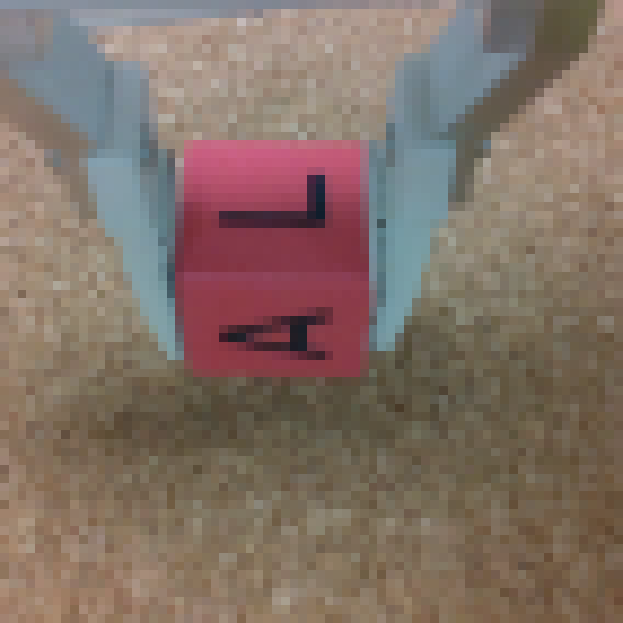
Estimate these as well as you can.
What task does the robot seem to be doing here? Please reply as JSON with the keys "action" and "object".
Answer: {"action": "grasping", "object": "lettered block"}
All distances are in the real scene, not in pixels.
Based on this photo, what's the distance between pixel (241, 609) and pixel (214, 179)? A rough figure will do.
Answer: Around 3 inches.
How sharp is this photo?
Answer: Quite blurry and low-resolution
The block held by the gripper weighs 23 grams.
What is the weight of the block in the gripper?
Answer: The block weighs 23 grams.
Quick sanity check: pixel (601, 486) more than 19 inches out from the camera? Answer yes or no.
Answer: No.
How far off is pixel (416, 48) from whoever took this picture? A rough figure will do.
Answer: Around 12 inches.
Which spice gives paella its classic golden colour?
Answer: Saffron
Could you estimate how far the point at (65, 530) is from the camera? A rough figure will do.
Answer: Around 8 inches.
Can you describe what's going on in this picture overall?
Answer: A robot gripper with two pale grey-blue fingers is holding a pinkish-red block with black letters on its visible faces. Below it is a speckled tan surface that looks a bit like cork or carpet. Nothing else stands out in the scene.
